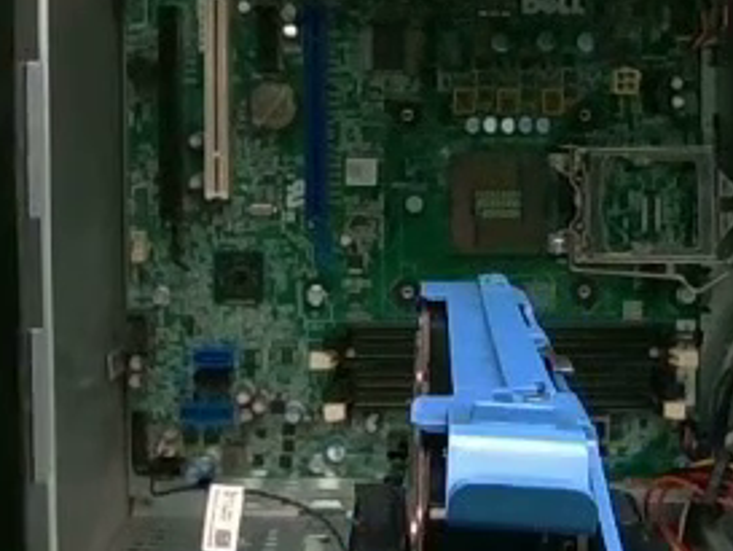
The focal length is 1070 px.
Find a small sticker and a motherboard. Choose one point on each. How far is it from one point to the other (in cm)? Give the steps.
Small sticker: pixel (221, 530), depth ≈ 39.4 cm
Motherboard: pixel (369, 111), depth ≈ 44.9 cm
Difference in the image plane ≈ 16.5 cm
Depth difference = 44.9 − 39.4 = 5.5 cm
Distance = √(difference in the image plane² + depth difference²) = √(16.5² + 5.5²) = 17.4 cm
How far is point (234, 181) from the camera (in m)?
0.449
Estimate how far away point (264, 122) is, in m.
0.444
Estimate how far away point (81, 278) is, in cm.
40.7
